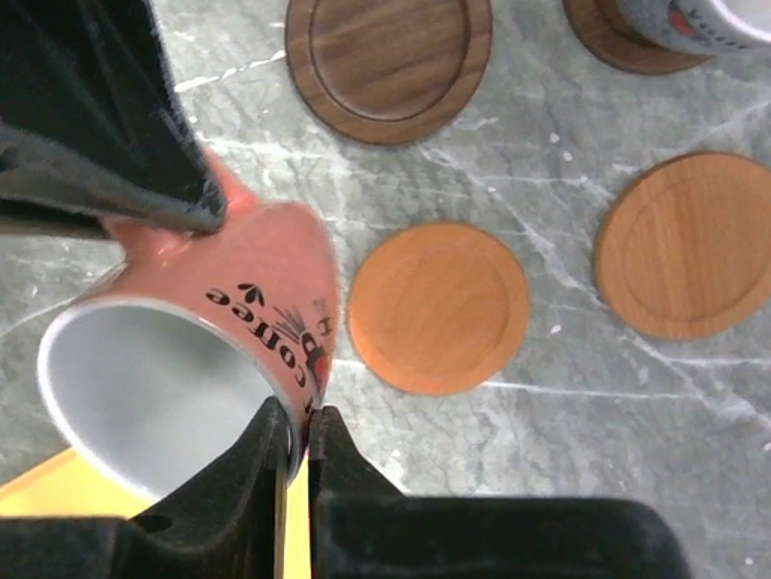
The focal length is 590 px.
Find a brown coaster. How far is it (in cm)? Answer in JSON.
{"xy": [388, 60], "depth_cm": 25.9}
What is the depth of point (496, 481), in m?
0.334
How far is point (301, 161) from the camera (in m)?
0.281
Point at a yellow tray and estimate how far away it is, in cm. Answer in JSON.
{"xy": [62, 486], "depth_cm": 34.7}
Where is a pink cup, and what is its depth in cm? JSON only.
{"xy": [158, 369], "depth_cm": 17.7}
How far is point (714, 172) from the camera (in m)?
0.266
